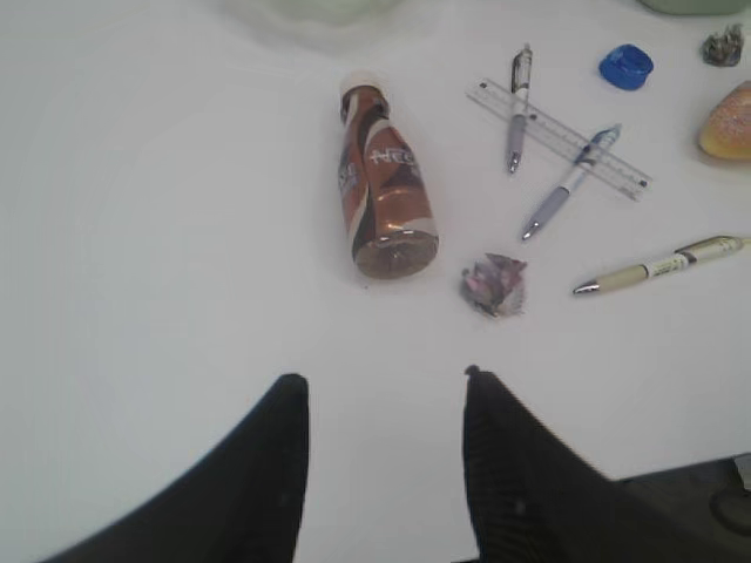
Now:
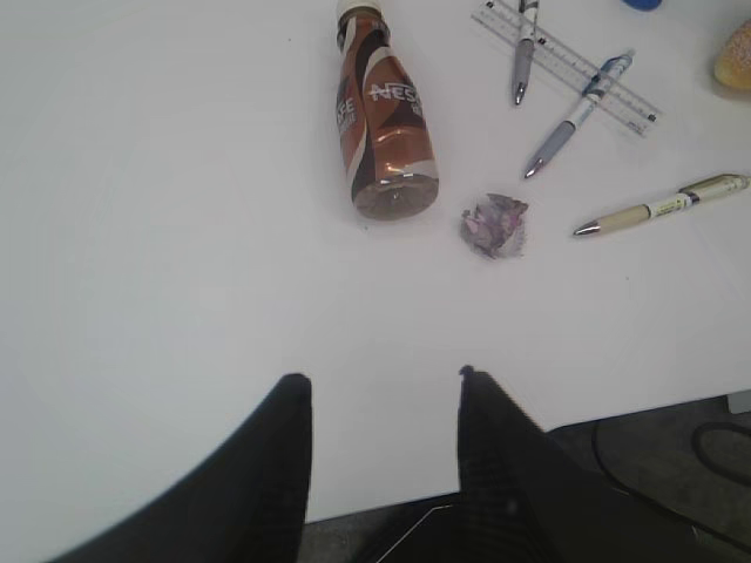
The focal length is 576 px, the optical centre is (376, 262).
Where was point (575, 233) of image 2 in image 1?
[574, 292]
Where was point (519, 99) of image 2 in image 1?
[513, 168]
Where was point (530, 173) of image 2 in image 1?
[527, 235]
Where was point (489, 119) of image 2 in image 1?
[486, 185]
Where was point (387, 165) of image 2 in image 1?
[387, 223]
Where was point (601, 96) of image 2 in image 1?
[593, 165]
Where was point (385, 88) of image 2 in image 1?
[385, 153]
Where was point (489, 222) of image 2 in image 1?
[489, 279]
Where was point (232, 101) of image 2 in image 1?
[240, 170]
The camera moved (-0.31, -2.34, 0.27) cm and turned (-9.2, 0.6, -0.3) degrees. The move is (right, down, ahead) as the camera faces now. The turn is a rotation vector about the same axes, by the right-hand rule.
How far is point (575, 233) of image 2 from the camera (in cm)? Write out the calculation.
Same point in image 1: (574, 292)
Lens distortion: small
Corrected for the turn = (574, 292) rotated by (9.2, -0.6, 0.3) degrees = (568, 200)
Parallax in y = 200 - 233 = -33 px
Pixels from centre = 200 - 262 = -62 px
Depth = (focal length * move down - pixels from centre * move ahead) / parallax = (576 * (-2.34) - (-62) * 0.27) / (-33) = (-1347.84 - (-16.74)) / (-33) = -1331.1 / (-33) = 40.3 cm
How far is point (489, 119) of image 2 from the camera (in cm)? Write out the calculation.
Same point in image 1: (486, 185)
Lens distortion: small
Corrected for the turn = (486, 185) rotated by (9.2, -0.6, 0.3) degrees = (484, 89)
Parallax in y = 89 - 119 = -30 px
Pixels from centre = 89 - 262 = -173 px
Depth = (focal length * move down - pixels from centre * move ahead) / parallax = (576 * (-2.34) - (-173) * 0.27) / (-30) = (-1347.84 - (-46.71)) / (-30) = -1301.13 / (-30) = 43.4 cm
